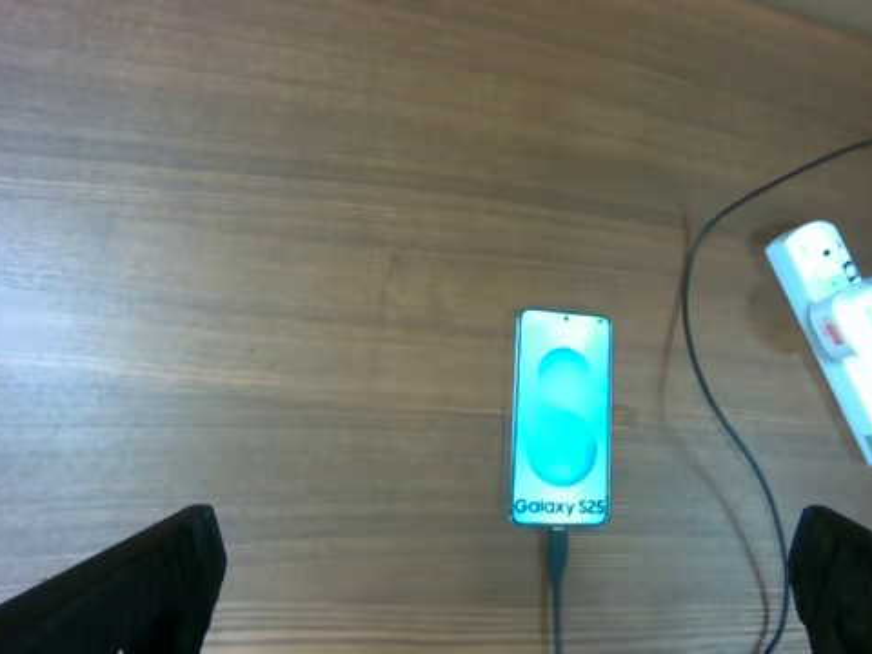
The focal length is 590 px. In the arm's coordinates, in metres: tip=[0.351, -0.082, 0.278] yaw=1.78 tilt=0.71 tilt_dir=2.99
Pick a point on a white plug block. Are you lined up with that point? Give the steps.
White plug block: at (858, 313)
Spot straight below the gripper: (376, 467)
Gap right in the image ~ 0.342 m
Gap up in the image ~ 0.113 m
Image right, in the arm's axes = (cos(yaw), sin(yaw)) = (cos(1.78), sin(1.78)) = (-0.208, 0.978)
Image up, in the arm's axes = (-sin(yaw), cos(yaw)) = (-0.978, -0.208)
Move = gap right * image right + gap up * image up = 0.342 * (-0.208, 0.978) + 0.113 * (-0.978, -0.208) = (-0.182, 0.311) m
New position = tip + move = (0.351, -0.082) + (-0.182, 0.311) = (0.169, 0.229) m
Distance to move = sqrt((-0.182)**2 + 0.311**2) = 0.360 m
Lined up (within 0.02 m)? 0.360 >= 0.02, so no
